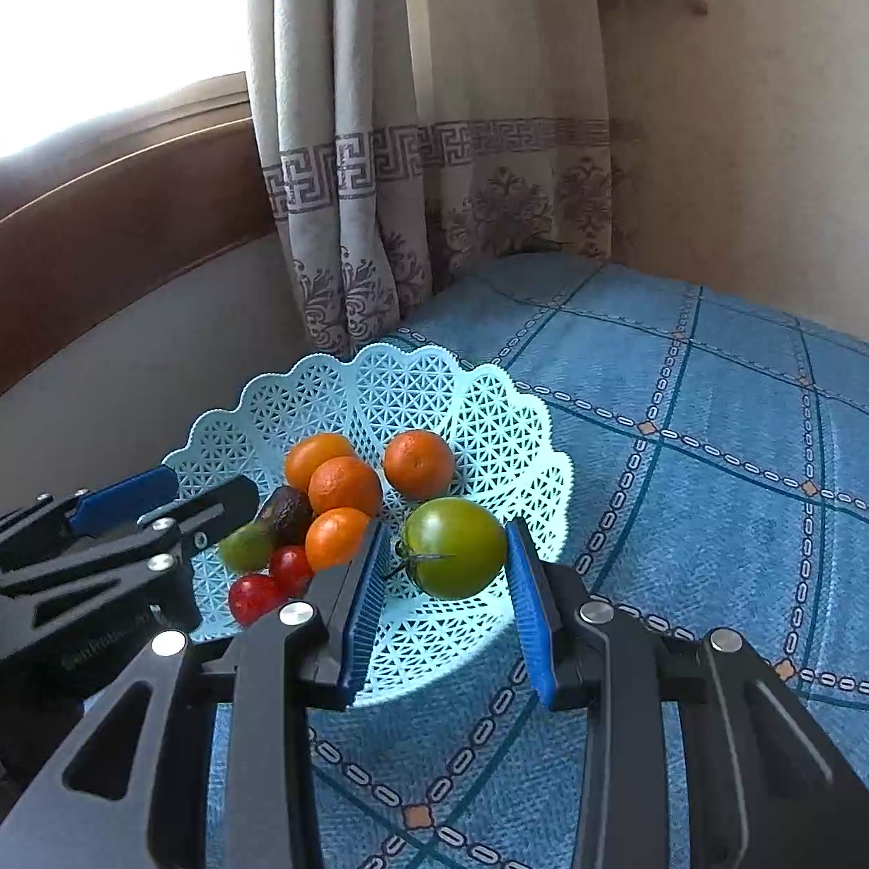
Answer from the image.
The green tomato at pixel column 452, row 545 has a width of 0.027 metres.
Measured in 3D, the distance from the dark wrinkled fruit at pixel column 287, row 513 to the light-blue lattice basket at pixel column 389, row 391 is 0.104 metres.
